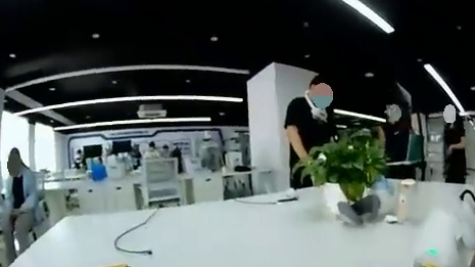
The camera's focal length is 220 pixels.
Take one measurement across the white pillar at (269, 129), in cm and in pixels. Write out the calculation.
True size: about 182.4 cm
Edges: (260, 169), (284, 64)
Size in pixels = sqrt((284 - 260)^2 + (169 - 64)^2) = 108 px
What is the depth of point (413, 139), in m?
1.44
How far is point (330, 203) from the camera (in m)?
0.86
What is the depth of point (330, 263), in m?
0.45
